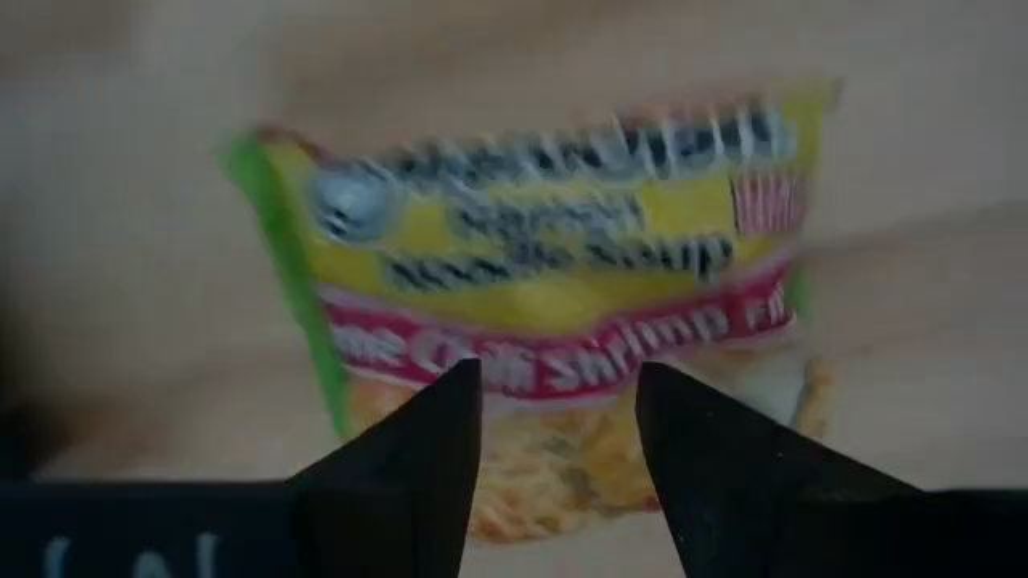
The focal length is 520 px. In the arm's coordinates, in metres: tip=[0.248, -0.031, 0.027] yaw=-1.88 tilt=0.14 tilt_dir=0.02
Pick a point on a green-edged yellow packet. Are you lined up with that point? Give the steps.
Green-edged yellow packet: at (554, 305)
Spot straight below the gripper: (563, 360)
Error right in the picture ≈ -0.002 m
Error up in the picture ≈ 0.014 m
Picture right, in the arm's axes = (cos(yaw), sin(yaw)) = (cos(-1.88), sin(-1.88)) = (-0.304, -0.953)
Picture up, in the arm's axes = (-sin(yaw), cos(yaw)) = (0.953, -0.304)
Move = error right · picture right + error up · picture up = -0.002 · (-0.304, -0.953) + 0.014 · (0.953, -0.304) = (0.014, -0.002) m
New position = tip + move = (0.248, -0.031) + (0.014, -0.002) = (0.262, -0.033) m
Length of the move = √(0.014² + (-0.002)²) = 0.014 m
Lined up (within 0.02 m)? 0.014 < 0.02, so yes
